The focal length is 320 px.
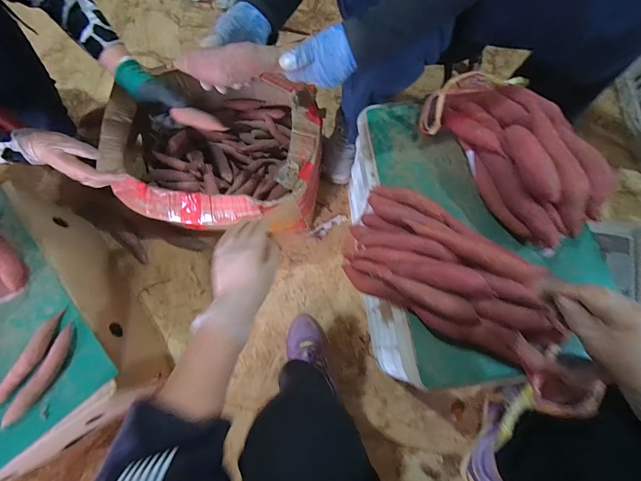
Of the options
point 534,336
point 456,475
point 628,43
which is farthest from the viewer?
point 456,475

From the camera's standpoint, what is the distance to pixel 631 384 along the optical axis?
306 millimetres

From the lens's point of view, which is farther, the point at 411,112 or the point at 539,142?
the point at 411,112

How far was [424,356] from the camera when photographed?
0.467m

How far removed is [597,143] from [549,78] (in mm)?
395

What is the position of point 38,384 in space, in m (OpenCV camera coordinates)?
(-0.449, 0.229, 0.512)

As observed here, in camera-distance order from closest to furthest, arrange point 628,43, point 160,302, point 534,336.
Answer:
point 534,336, point 628,43, point 160,302

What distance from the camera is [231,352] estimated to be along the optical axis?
0.362m

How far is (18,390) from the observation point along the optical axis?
506 mm

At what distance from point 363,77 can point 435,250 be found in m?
0.322

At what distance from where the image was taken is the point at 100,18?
571 millimetres

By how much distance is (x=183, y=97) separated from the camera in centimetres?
77.5

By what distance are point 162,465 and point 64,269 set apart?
19.62 inches

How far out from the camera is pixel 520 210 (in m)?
0.486

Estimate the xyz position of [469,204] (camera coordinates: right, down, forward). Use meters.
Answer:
(0.250, -0.060, 0.539)

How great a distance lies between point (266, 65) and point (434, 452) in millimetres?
774

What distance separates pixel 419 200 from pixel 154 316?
25.73 inches

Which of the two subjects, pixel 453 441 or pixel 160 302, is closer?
pixel 453 441

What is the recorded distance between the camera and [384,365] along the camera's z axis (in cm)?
64.6

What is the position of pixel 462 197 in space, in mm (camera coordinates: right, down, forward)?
(240, -73, 543)

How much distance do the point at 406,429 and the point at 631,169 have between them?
2.868ft

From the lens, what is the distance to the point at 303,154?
655 mm

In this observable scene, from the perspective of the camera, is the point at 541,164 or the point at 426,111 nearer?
the point at 541,164
